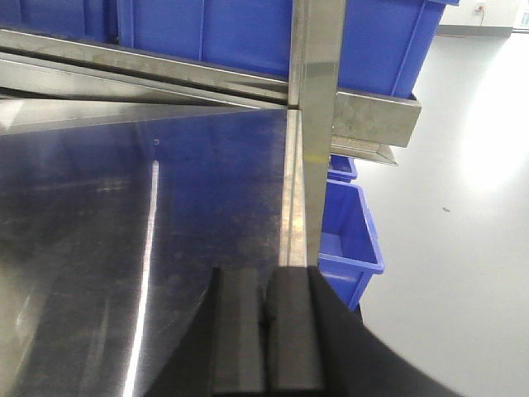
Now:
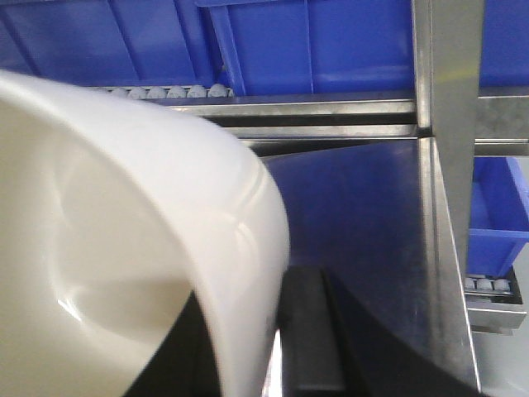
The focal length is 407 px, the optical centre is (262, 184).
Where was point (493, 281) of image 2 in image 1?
hidden
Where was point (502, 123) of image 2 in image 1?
[356, 120]
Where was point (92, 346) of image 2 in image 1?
out of view
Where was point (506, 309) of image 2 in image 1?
hidden
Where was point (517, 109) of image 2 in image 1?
[368, 107]
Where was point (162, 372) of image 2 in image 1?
on the gripper
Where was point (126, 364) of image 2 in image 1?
out of view
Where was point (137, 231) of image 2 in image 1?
out of view
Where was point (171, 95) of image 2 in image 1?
[53, 40]
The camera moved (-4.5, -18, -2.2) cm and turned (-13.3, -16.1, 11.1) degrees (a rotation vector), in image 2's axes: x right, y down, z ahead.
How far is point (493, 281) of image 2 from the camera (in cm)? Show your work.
Match in image 1: hidden, so can't triangulate
Depth ≈ 87.7 cm
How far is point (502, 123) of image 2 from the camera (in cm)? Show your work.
Match in image 1: (356, 120)
Lens distortion: small
Corrected for the turn = (356, 120) rotated by (13.3, 16.1, -11.1) degrees = (474, -30)
Disparity in y = -30 − 123 = -153 px
Pixels from centre = -30 − 184 = -214 px
Depth = (focal length × move down − pixels from centre × move ahead) ÷ disparity = (407 × (-18) − (-214) × (-2.2)) ÷ (-153) = (-7326 − 470.8) ÷ (-153) = -7796.8 ÷ (-153) = 51.0 cm
